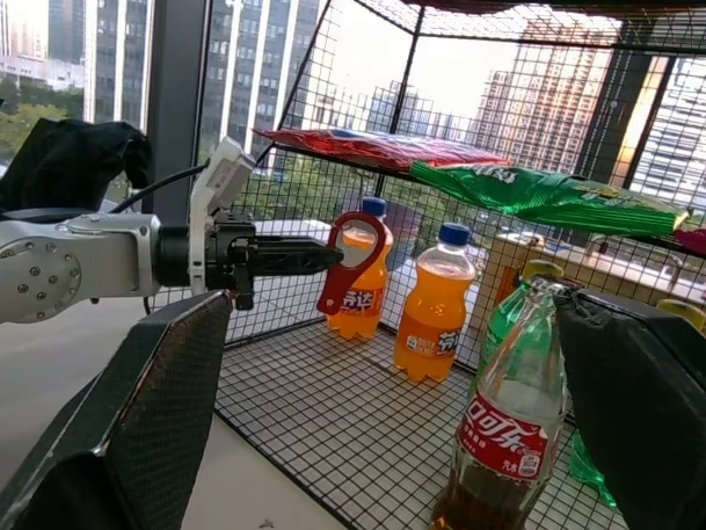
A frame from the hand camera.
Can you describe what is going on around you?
A robot arm on the left holds a red tool near a black wire mesh rack stocked with drink bottles and shiny packets. Dark gripper fingers reach in from the lower edges, with one close to a bottle with a red label. Behind the rack, large windows look out on trees and tall city buildings.
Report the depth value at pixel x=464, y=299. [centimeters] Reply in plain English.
43.3 centimeters or so.
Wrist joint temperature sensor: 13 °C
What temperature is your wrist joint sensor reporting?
13 °C
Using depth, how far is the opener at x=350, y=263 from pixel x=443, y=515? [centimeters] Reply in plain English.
They're about 18.8 centimeters apart.
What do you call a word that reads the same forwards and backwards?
A palindrome
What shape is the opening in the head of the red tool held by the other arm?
The opening is roughly round.
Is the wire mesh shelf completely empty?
No, there are drink bottles and shiny packets on it.
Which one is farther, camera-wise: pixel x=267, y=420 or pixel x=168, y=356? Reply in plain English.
It would be pixel x=267, y=420.
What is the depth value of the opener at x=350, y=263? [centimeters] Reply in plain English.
It's about 36.9 centimeters away.
